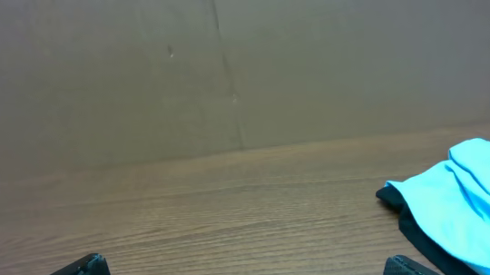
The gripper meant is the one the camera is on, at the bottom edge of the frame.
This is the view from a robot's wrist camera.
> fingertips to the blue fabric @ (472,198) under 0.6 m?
Yes
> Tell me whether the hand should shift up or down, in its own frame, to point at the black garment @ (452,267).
down
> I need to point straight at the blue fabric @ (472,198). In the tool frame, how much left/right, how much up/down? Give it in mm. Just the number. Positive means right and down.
(267, 111)
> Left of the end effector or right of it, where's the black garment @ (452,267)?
right
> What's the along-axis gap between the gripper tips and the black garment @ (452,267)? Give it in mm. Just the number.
150
